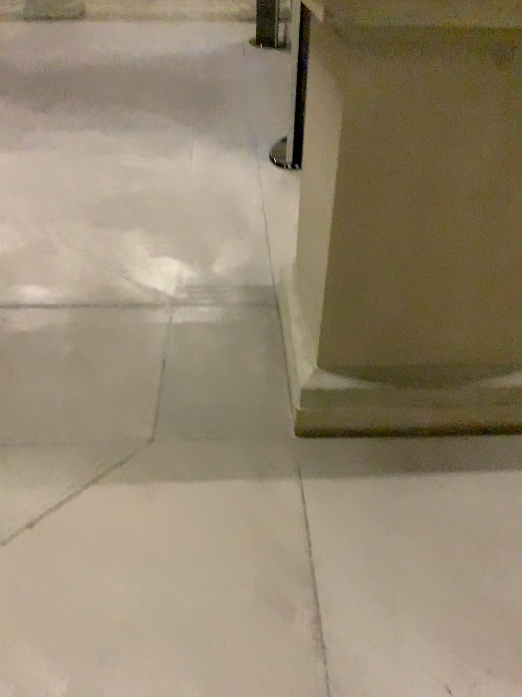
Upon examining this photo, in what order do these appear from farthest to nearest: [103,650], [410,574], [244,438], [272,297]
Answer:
[272,297], [244,438], [410,574], [103,650]

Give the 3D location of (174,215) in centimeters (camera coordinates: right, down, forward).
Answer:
(-51, -75, 344)

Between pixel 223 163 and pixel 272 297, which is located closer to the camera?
pixel 272 297

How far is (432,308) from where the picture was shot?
5.75 ft

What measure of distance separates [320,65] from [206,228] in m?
1.72

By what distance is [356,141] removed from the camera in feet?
4.74

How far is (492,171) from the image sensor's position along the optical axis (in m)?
1.50

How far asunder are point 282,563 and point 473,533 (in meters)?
0.56

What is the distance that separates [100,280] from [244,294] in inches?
27.8

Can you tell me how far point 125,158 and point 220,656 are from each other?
371 centimetres

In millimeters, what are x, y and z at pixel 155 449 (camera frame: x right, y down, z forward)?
(-352, 362, 1936)

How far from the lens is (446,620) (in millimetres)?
1451

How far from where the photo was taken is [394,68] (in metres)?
1.36

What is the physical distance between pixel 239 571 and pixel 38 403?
3.22 feet

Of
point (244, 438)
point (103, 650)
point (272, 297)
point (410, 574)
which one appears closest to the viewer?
point (103, 650)

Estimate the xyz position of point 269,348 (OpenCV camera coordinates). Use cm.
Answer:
(4, 3, 237)

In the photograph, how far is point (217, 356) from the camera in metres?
2.31

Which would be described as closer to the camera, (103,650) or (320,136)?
(103,650)

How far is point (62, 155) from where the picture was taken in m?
4.36

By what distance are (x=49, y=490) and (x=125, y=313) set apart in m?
1.00

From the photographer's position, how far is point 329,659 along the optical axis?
54.1 inches

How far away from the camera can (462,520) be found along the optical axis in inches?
67.3

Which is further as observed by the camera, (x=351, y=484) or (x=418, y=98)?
(x=351, y=484)
